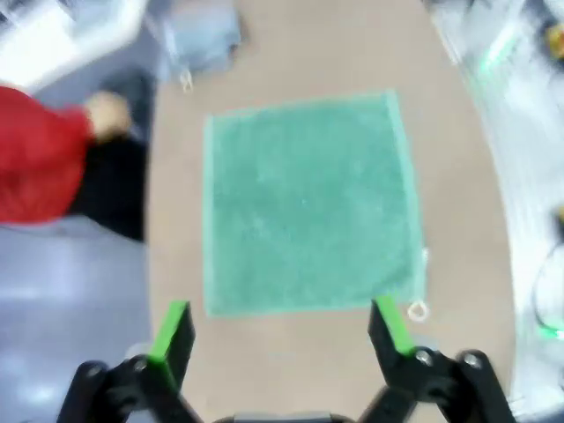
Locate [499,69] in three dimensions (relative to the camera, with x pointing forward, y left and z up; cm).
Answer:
(59.9, -54.3, 36.8)

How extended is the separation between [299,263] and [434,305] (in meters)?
0.215

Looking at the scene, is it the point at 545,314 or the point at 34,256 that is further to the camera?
the point at 34,256

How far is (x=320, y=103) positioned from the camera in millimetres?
520

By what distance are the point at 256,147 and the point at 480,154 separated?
0.379 metres

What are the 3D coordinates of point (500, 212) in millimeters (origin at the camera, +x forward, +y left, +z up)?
(424, -350, 7)

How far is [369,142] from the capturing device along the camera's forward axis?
0.489 metres

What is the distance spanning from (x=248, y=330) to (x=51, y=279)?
73.36 inches

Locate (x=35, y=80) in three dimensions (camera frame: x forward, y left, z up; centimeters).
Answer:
(76.2, 81.2, 45.3)

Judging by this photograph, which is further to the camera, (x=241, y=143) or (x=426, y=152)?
(x=241, y=143)

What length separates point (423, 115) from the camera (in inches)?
18.90

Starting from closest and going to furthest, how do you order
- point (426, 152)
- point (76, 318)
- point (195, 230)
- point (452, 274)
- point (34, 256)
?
point (452, 274), point (426, 152), point (195, 230), point (76, 318), point (34, 256)

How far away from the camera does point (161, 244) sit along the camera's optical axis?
530 mm

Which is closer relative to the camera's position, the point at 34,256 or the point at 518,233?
the point at 518,233

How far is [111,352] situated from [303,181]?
1.603 metres

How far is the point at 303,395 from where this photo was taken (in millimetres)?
437

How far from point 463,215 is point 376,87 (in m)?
0.259

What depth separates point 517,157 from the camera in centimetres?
55.9

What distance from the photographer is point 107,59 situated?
69.39 inches

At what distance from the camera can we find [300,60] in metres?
0.547

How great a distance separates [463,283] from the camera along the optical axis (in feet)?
1.376

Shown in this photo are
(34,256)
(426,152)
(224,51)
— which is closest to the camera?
(426,152)

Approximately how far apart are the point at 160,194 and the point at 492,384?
561 mm
